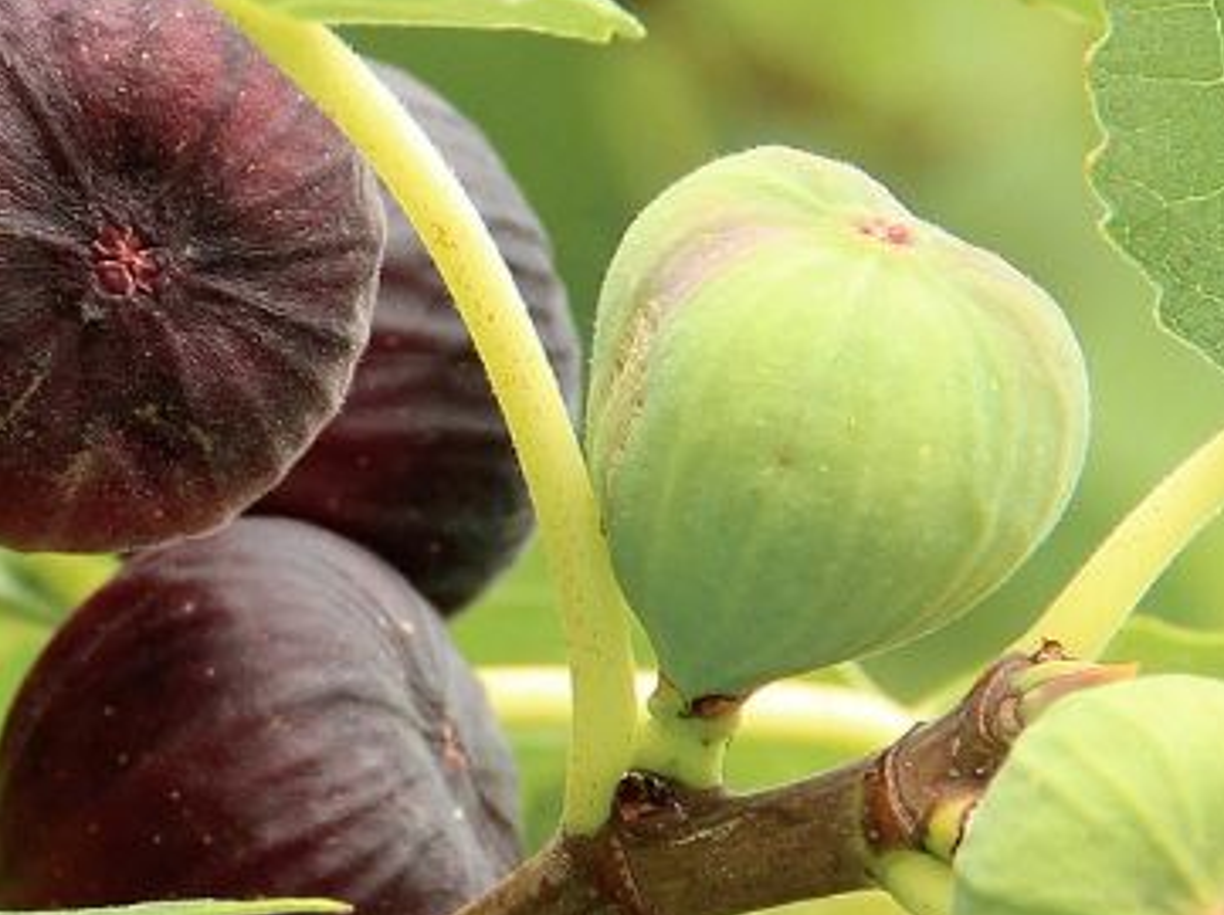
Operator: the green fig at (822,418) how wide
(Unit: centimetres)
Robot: 3.6 centimeters.
